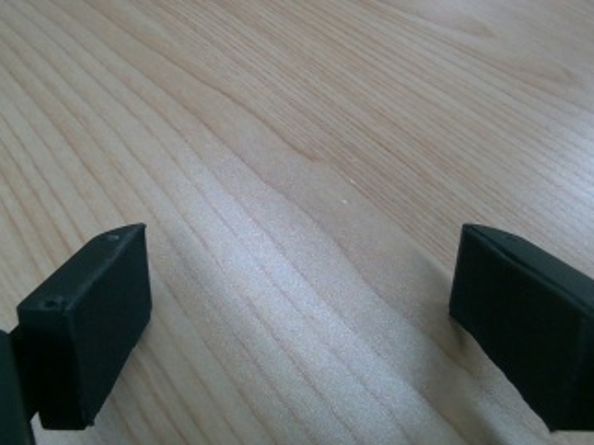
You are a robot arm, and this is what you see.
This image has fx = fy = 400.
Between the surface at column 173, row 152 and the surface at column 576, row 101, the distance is 13.7 cm.
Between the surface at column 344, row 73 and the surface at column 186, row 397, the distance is 11.6 cm.
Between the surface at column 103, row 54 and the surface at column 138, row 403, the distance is 12.3 cm.
